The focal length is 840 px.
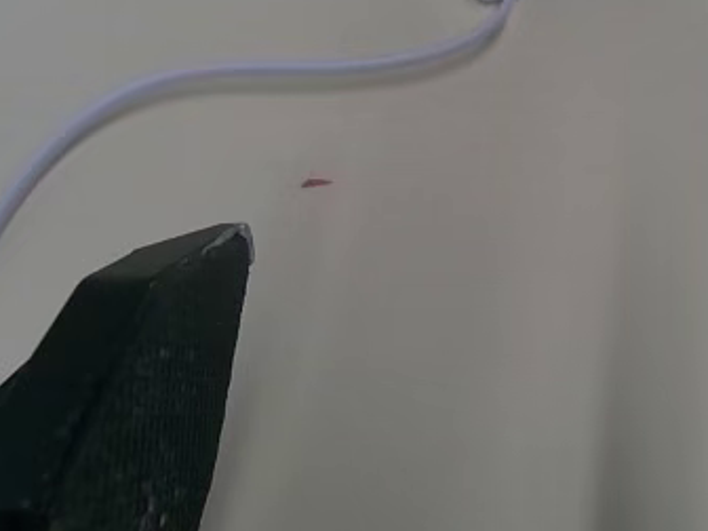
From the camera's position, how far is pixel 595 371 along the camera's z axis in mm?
180

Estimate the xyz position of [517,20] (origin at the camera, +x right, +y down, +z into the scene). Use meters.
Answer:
(0.048, -0.073, 0.236)

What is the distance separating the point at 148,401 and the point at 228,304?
25 millimetres

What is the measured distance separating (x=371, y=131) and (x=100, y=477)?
0.519 ft

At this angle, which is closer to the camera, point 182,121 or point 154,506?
point 154,506

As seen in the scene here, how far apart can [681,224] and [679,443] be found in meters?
0.056

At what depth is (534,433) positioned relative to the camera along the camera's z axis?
0.176 metres

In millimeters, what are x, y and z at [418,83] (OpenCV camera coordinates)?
(17, -49, 221)

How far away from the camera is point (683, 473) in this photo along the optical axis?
0.545 ft

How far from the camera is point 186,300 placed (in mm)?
85

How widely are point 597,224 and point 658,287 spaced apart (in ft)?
0.070

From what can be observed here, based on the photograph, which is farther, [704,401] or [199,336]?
[704,401]

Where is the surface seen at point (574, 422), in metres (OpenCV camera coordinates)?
(0.047, 0.033, 0.177)

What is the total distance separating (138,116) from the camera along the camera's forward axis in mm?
219

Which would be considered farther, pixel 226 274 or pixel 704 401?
pixel 704 401

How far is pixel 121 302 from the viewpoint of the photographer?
0.078m

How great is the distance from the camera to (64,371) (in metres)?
0.071

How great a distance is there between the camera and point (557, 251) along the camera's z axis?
0.196 m

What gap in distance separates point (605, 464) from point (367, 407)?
0.051m

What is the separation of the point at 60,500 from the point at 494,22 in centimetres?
19.1

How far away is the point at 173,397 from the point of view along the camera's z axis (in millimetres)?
82
